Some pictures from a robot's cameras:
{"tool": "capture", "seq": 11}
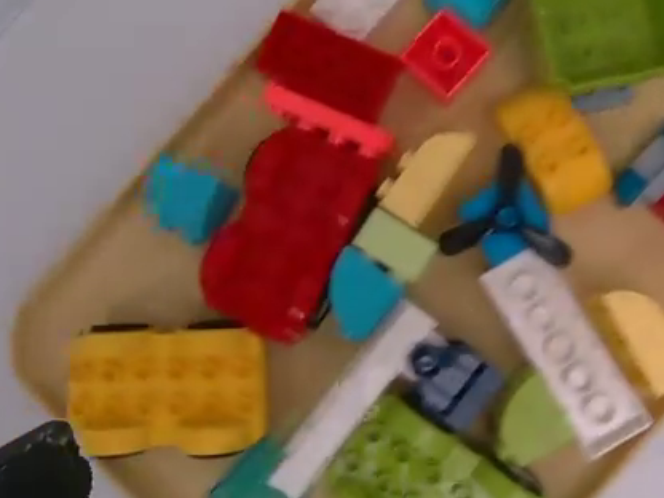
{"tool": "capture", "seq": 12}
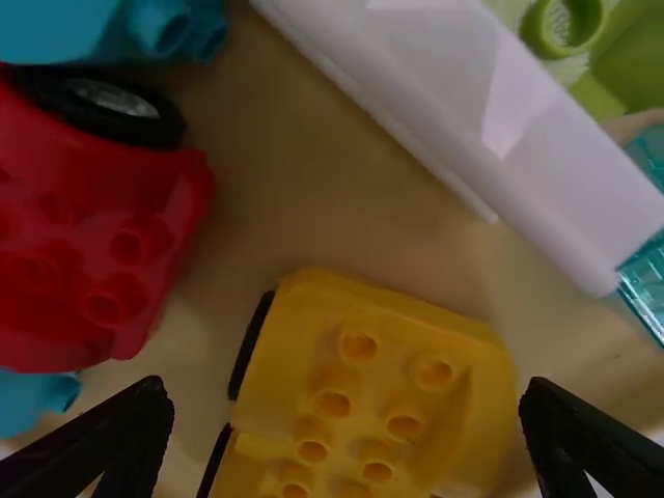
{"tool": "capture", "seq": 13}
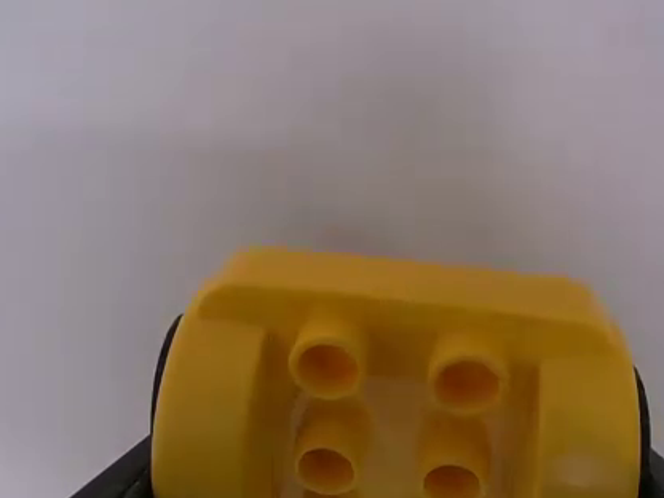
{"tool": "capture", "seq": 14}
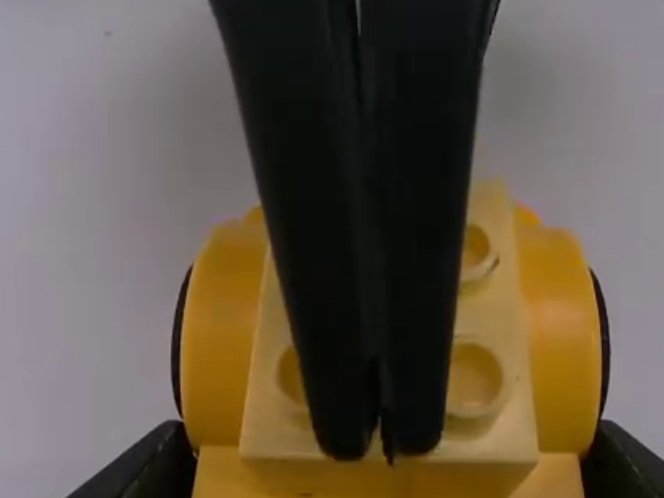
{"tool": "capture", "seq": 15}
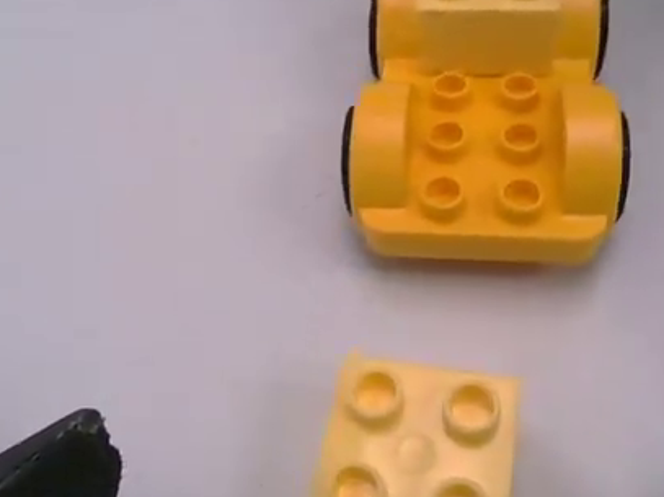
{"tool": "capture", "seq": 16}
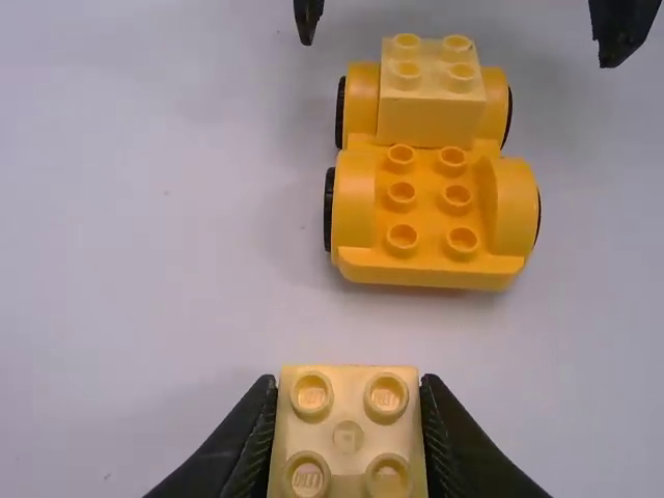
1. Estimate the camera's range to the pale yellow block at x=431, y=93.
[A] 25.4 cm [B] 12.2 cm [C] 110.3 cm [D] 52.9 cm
[B] 12.2 cm
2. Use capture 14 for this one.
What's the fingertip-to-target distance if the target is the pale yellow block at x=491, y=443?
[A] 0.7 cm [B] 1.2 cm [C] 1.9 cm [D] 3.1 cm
[D] 3.1 cm
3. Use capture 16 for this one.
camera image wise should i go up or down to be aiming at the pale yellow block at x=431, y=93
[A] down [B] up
[B] up
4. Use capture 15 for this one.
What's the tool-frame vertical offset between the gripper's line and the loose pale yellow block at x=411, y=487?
1.2 cm down
